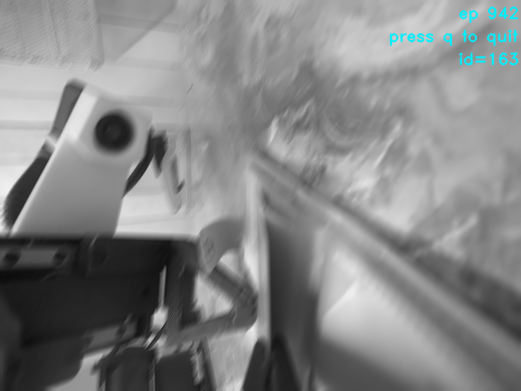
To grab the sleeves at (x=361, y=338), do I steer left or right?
Right.
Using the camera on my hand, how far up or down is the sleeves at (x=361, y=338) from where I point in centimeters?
2.7 cm up.
